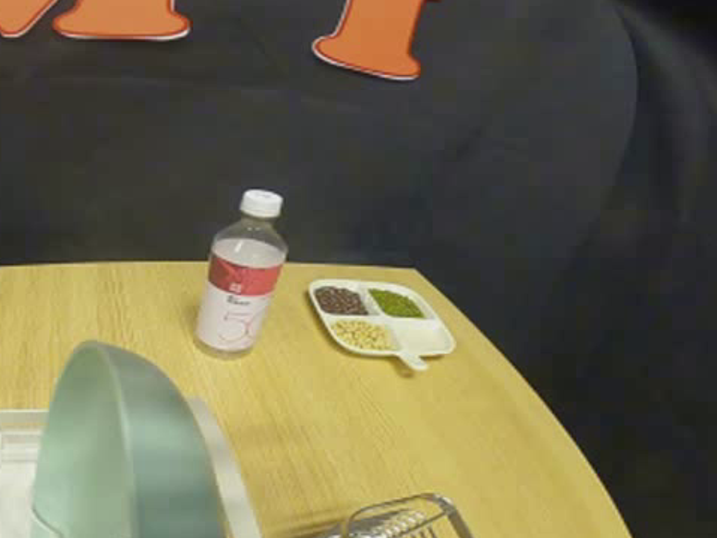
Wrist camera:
> The wooden table seen at (505, 454) to the point at (520, 394), how far, in cm?
13.1 centimeters.
> Find the distance between the point at (395, 417) and the point at (431, 303). (in cm)
28.0 centimeters.
> How much distance separates the camera from the point at (395, 417), in cm?
44.8 centimeters.
